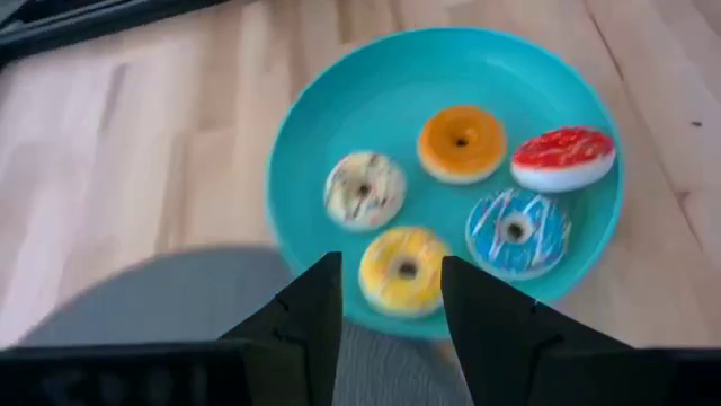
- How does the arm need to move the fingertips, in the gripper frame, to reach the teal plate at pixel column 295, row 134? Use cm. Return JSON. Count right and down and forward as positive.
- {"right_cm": -5.7, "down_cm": -1.7, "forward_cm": 15.3}
